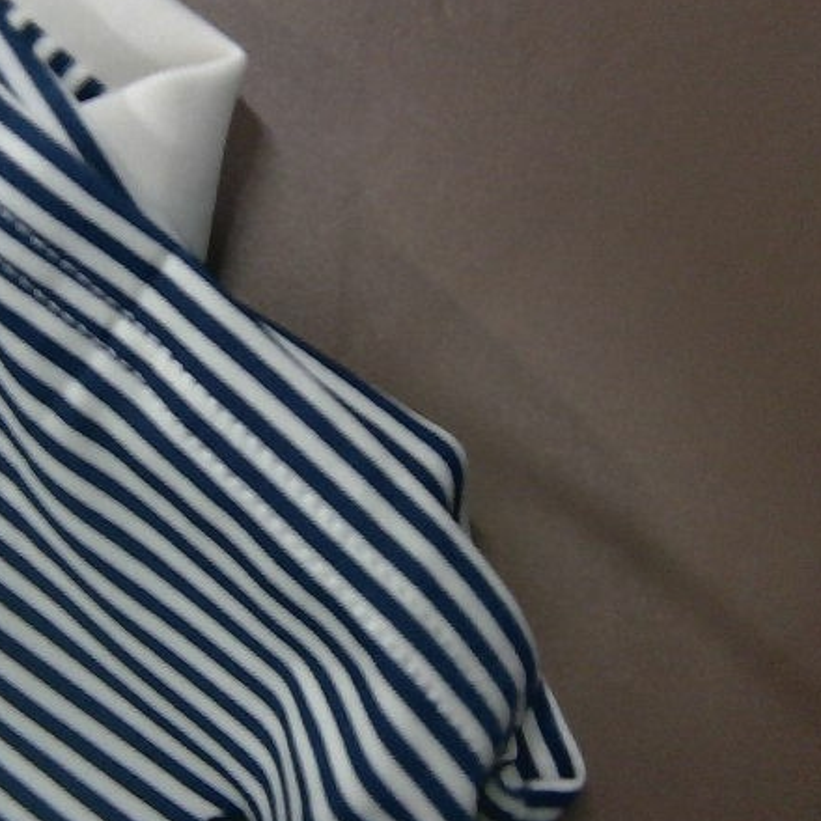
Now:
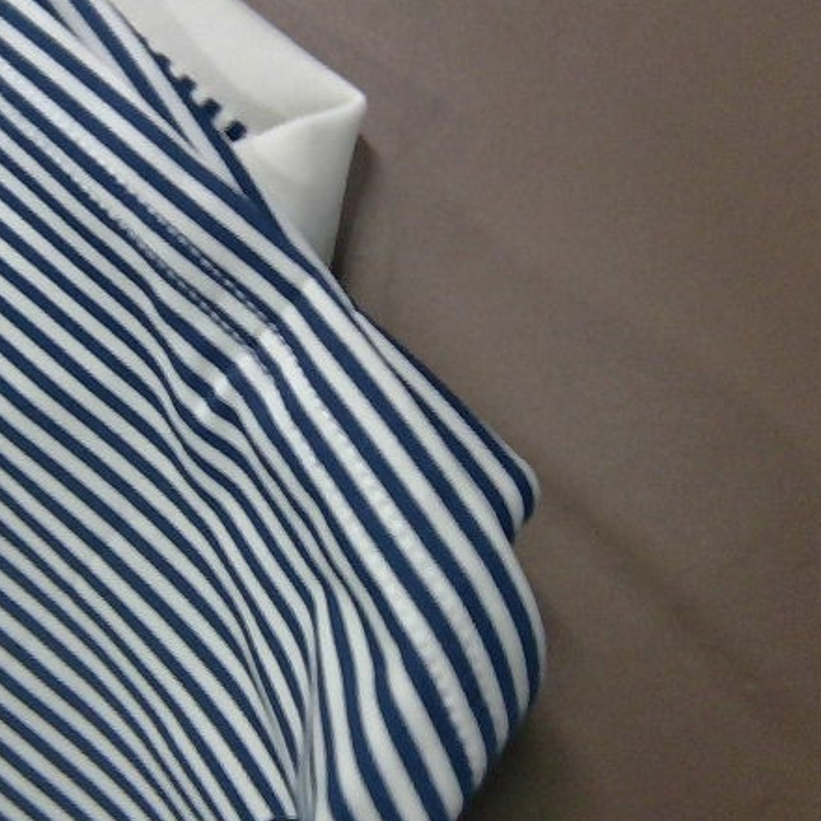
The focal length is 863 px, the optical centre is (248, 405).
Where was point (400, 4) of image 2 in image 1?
[350, 28]
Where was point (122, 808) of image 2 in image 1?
out of view
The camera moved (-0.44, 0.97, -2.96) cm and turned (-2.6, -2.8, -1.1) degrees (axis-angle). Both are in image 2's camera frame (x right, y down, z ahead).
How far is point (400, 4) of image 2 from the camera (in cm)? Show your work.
In image 1: (350, 28)
Lens distortion: small
Corrected for the turn = (350, 28) rotated by (2.6, 2.8, 1.1) degrees = (404, -20)
Shift in y = -20 - 4 = -24 px
Pixels from centre = -20 - 405 = -425 px
Depth = (focal length * move down - pixels from centre * move ahead) / shift = (863 * 0.97 - (-425) * (-2.96)) / (-24) = (837.11 - 1258) / (-24) = -420.89 / (-24) = 17.5 cm
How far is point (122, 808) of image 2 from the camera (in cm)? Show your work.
In image 1: out of view, so can't triangulate
Depth by eye: about 18.5 cm
